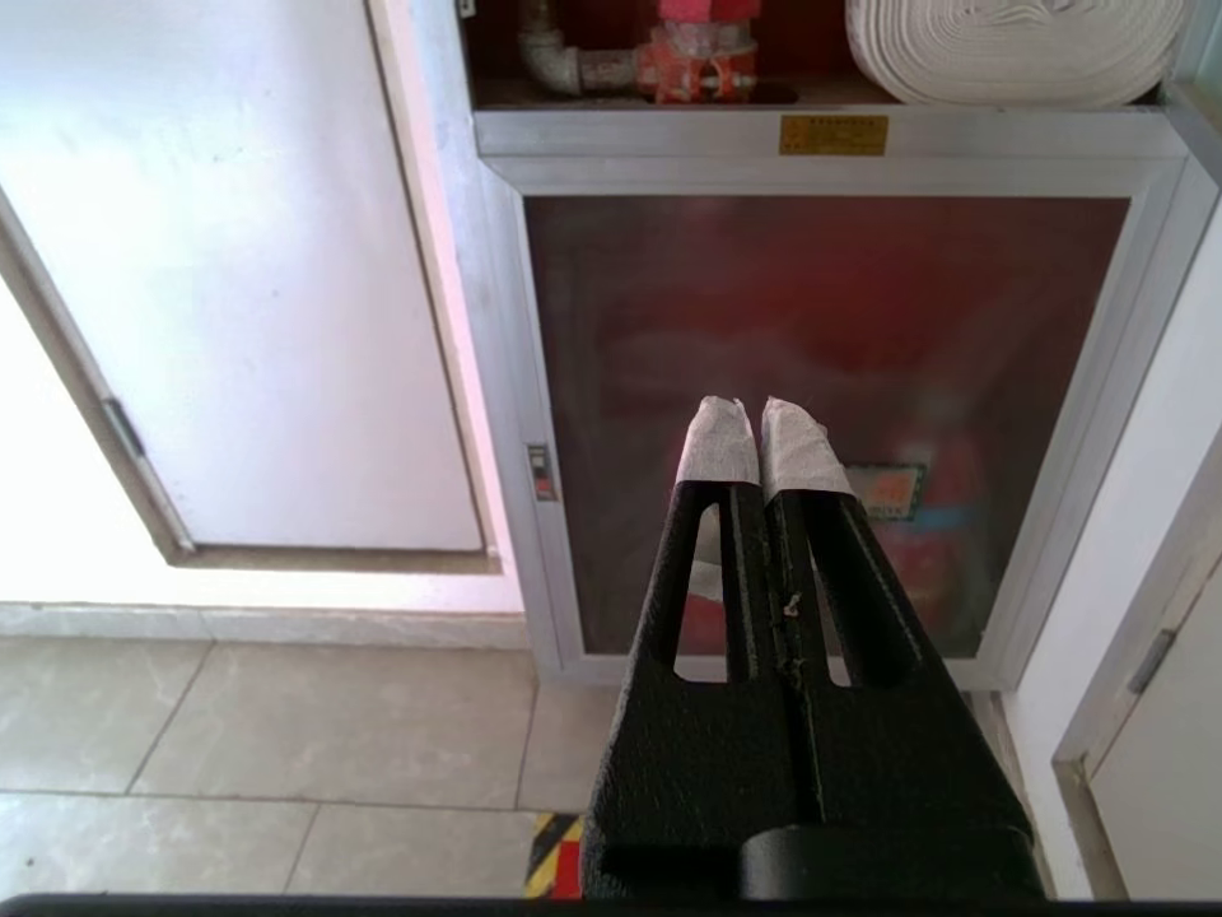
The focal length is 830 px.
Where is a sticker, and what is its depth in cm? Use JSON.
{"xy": [819, 135], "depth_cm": 69.5}
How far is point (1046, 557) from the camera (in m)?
0.999
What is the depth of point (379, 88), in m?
0.892
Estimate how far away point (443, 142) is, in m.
0.716
